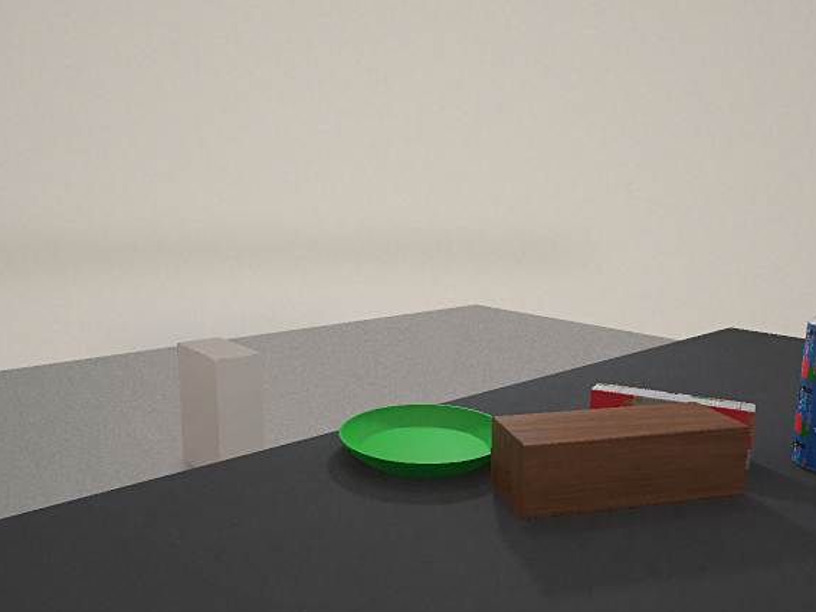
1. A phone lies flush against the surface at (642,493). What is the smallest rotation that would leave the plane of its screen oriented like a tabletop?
90 degrees
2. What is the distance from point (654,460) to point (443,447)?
19 cm
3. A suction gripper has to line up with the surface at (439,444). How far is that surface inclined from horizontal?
0 degrees
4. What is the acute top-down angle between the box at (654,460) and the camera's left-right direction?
13 degrees
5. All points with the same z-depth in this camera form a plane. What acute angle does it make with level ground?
81 degrees
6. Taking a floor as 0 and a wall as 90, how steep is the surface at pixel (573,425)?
0 degrees
